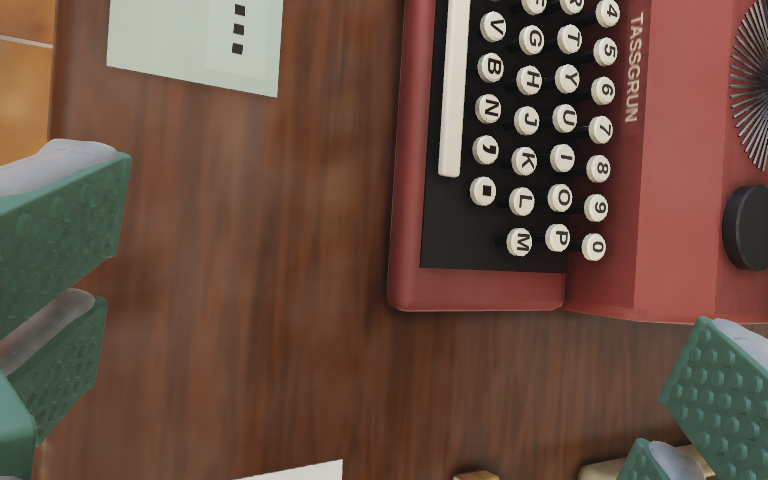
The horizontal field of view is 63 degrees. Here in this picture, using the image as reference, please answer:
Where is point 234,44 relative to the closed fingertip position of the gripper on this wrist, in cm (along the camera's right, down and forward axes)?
(-7.4, -11.8, 17.8)

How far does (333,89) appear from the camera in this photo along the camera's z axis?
1.102 ft

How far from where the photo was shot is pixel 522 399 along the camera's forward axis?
416mm

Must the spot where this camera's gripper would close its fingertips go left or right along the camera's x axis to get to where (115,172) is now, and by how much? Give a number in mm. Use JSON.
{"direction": "left", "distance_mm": 48}

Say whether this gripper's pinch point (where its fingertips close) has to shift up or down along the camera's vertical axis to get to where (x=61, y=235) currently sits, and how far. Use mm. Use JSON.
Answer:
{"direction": "up", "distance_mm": 23}

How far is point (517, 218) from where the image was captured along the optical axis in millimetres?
377

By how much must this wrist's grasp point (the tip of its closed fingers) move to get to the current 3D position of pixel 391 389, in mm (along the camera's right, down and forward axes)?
(3, 64, 234)

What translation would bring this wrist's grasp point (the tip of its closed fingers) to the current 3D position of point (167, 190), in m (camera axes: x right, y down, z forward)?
(-0.102, -0.045, 0.165)

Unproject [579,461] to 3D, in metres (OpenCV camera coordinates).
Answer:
(0.140, 0.158, 0.447)

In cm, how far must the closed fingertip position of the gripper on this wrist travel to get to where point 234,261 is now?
19.8

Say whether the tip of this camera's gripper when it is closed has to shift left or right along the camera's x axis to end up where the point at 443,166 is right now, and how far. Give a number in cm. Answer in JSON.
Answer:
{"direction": "right", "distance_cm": 3.0}

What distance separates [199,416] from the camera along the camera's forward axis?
0.30m

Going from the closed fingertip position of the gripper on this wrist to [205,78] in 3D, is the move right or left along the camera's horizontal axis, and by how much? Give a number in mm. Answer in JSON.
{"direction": "left", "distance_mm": 86}

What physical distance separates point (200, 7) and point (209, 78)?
0.03 meters

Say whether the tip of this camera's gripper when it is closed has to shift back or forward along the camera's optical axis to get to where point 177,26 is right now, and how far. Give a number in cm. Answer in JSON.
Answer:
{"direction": "forward", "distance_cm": 16.4}

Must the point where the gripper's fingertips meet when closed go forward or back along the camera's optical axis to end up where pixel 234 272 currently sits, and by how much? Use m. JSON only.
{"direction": "forward", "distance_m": 0.183}

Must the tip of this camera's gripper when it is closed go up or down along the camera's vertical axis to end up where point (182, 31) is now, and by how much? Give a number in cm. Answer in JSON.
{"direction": "up", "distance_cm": 12.0}

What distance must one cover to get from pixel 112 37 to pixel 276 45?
77mm

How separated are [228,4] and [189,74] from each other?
0.04 meters

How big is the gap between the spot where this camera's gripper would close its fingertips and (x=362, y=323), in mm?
224
